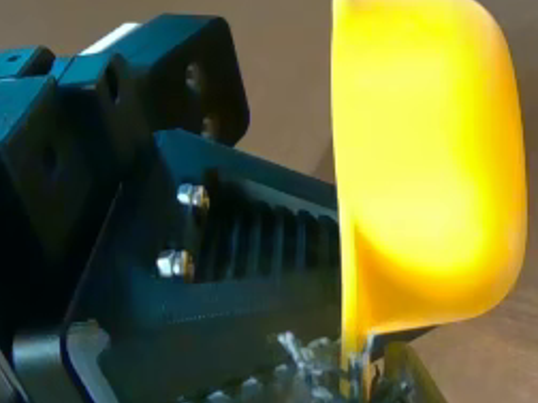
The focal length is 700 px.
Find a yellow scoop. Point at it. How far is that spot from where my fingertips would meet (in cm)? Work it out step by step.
Where the fingertips would meet: pixel (364, 374), depth: about 9.5 cm
Yellow scoop: pixel (425, 90), depth: about 10.1 cm
Ahead = object depth - fingertip depth = 10.1 - 9.5 = 0.6 cm
Right of the fingertips: about 0.9 cm
Down from the fingertips: about -3.9 cm
Straight-line distance = sqrt(ahead^2 + right^2 + down^2) = sqrt(0.6^2 + 0.9^2 + (-3.9)^2) = 4.0 cm
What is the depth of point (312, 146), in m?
0.93
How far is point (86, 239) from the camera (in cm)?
13.6
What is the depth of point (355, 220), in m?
0.10
